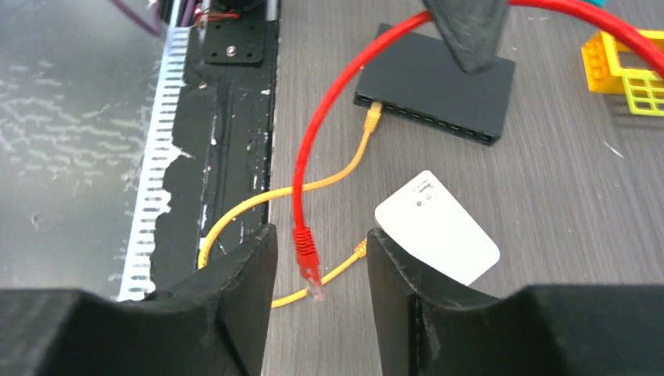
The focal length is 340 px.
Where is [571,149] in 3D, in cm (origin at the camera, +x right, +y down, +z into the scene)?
(26.5, -4.7, 36.5)

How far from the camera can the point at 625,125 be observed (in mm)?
376

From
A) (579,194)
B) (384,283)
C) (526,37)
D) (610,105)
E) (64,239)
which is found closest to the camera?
(384,283)

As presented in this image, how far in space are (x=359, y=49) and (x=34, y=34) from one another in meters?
0.383

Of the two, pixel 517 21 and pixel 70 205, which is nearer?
pixel 70 205

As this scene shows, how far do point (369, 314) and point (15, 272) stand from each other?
0.329 metres

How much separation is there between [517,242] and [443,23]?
261 millimetres

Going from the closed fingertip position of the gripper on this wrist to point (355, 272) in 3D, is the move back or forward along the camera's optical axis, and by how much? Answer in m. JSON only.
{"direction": "forward", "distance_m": 0.171}

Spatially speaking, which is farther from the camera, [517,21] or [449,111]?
[517,21]

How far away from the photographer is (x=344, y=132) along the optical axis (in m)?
0.366

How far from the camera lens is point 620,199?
0.348m

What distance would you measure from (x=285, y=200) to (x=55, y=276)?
223 mm

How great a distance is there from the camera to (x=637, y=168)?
0.359 meters

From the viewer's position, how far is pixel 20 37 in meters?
0.395

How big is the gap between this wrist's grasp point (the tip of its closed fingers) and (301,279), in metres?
0.180

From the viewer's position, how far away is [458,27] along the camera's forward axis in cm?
14.5

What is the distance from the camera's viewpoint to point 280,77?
0.387 m

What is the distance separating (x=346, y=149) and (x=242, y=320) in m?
0.286

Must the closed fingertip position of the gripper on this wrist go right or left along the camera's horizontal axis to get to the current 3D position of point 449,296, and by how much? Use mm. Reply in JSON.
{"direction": "right", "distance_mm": 29}

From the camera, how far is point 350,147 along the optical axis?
1.184 ft

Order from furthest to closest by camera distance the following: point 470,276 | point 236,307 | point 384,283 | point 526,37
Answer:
1. point 526,37
2. point 470,276
3. point 384,283
4. point 236,307

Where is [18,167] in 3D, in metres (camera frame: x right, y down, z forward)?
(-0.316, -0.026, 0.342)

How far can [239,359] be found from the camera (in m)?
0.086

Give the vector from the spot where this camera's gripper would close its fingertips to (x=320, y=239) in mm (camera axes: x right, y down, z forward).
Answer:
(-4, 28, 180)

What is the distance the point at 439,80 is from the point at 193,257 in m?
0.308

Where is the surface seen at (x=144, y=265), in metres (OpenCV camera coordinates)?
(-0.172, 0.068, 0.316)

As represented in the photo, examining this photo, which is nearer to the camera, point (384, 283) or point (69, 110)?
point (384, 283)
